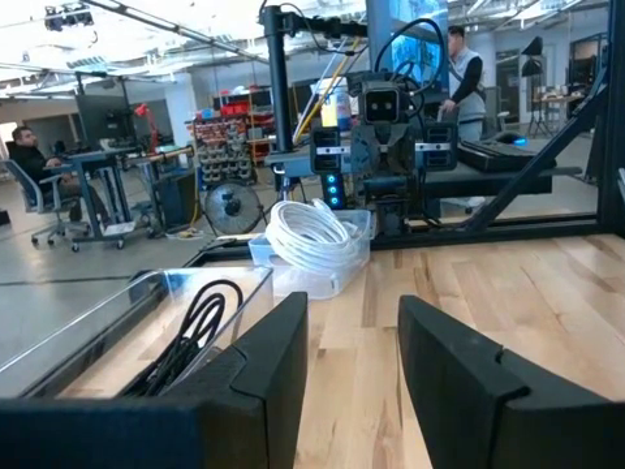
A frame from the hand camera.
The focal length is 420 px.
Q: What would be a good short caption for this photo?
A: Robot gripper over a lab workbench
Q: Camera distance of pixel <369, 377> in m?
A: 0.33
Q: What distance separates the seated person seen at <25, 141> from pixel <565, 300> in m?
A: 4.31
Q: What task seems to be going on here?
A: The gripper seems to be set up for handling or sorting coiled cables between clear bins.
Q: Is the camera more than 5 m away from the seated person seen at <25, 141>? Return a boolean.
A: false
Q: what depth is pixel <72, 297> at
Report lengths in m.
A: 2.46
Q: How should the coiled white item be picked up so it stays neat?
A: Grip the whole coil together
